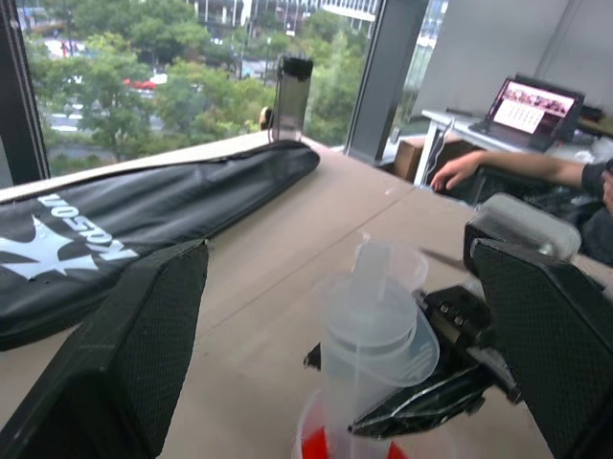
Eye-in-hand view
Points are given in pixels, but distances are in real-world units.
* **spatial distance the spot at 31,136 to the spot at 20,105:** 0.06 metres.
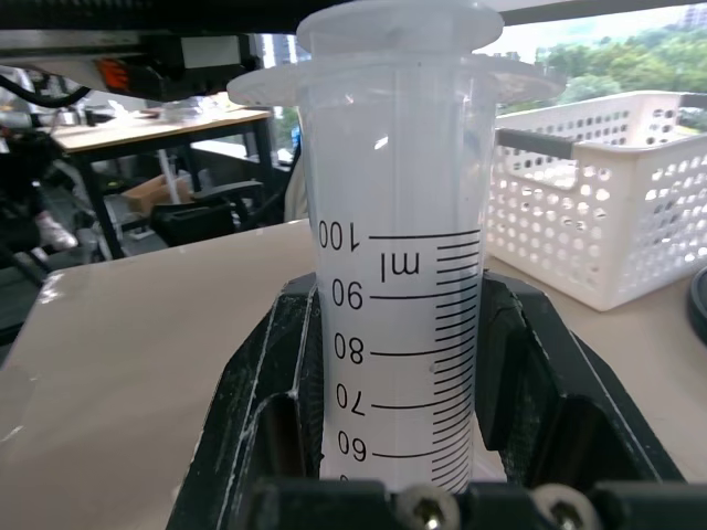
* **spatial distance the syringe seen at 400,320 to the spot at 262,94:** 0.05 metres.
